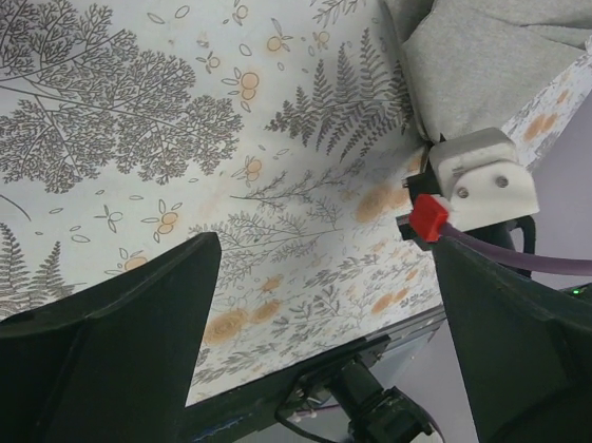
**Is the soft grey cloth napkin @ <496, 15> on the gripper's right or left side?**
right

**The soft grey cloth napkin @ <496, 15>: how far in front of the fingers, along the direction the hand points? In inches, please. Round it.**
It's 9 in.

